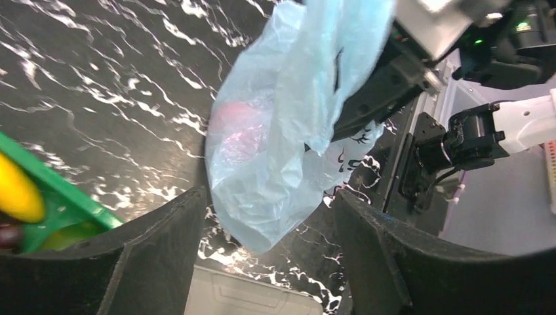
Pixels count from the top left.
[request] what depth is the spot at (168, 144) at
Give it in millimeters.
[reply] 365 millimetres.
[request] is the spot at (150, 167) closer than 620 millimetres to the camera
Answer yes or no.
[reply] yes
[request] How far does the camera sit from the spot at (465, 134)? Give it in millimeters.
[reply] 440 millimetres, roughly.
